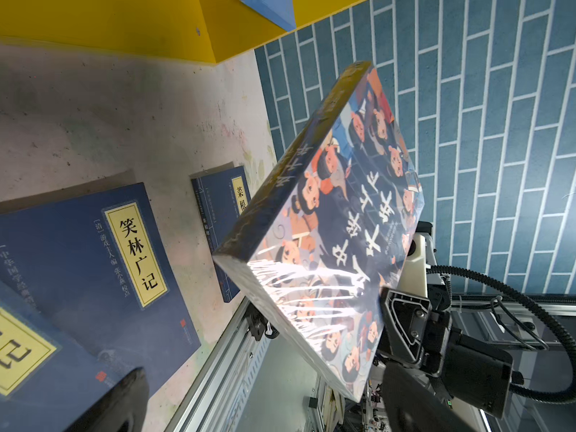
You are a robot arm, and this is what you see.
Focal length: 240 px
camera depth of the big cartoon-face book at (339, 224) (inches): 7.6
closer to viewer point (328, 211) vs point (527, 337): point (328, 211)
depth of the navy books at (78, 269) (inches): 6.8
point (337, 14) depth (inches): 22.9
